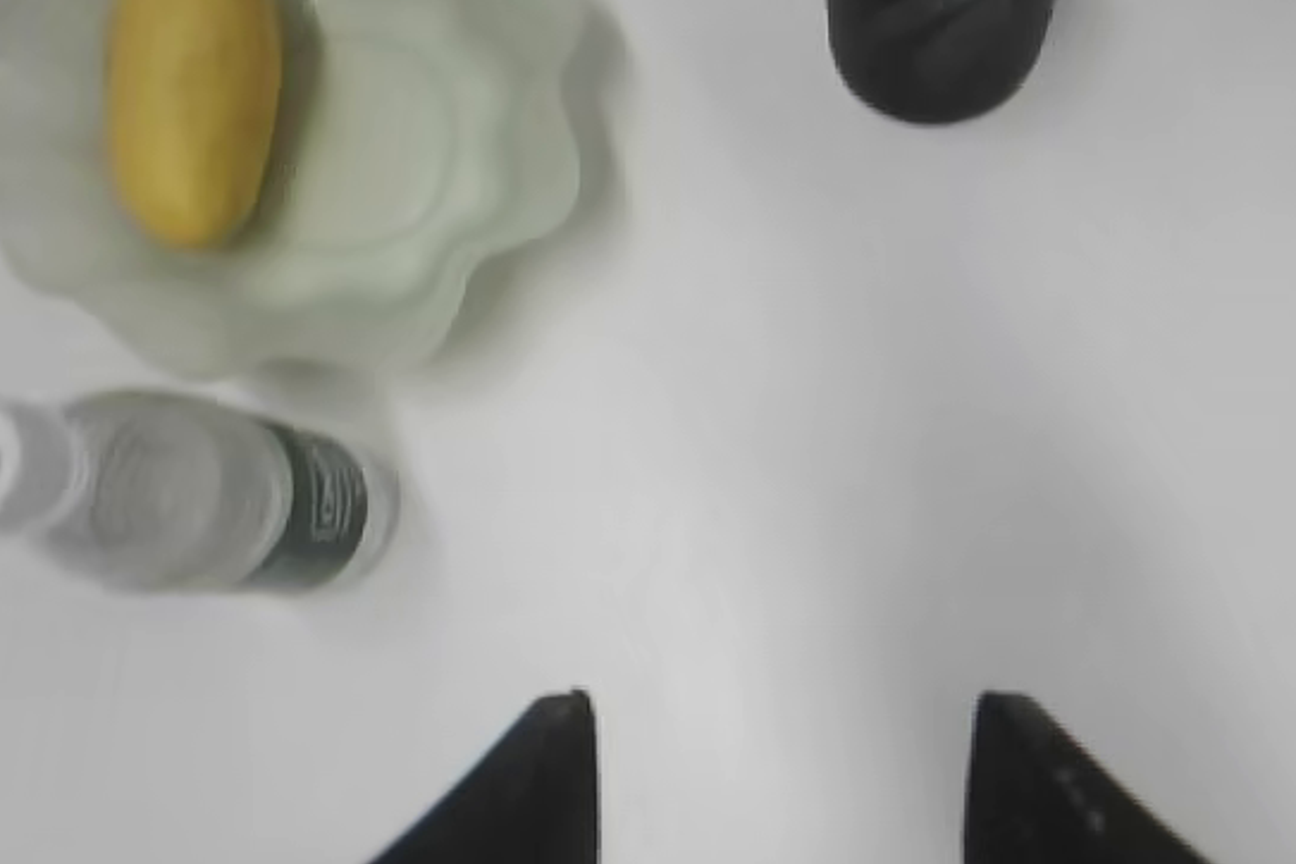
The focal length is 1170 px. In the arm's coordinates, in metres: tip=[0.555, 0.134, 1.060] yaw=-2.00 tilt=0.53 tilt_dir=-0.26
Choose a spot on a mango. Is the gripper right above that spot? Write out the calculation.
Mango: pixel (194, 82)
Spot straight below the gripper: (842, 684)
Error right in the picture ≈ -0.212 m
Error up in the picture ≈ 0.197 m
Picture right, in the arm's axes = (cos(yaw), sin(yaw)) = (cos(-2.00), sin(-2.00)) = (-0.416, -0.909)
Picture up, in the arm's axes = (-sin(yaw), cos(yaw)) = (0.909, -0.416)
Move = error right × picture right + error up × picture up = -0.212 × (-0.416, -0.909) + 0.197 × (0.909, -0.416) = (0.267, 0.111) m
Target = tip + move = (0.555, 0.134) + (0.267, 0.111) = (0.822, 0.245) m
Distance to move = √(0.267² + 0.111²) = 0.289 m
Lined up (within 0.02 m)? 0.289 ≥ 0.02, so no
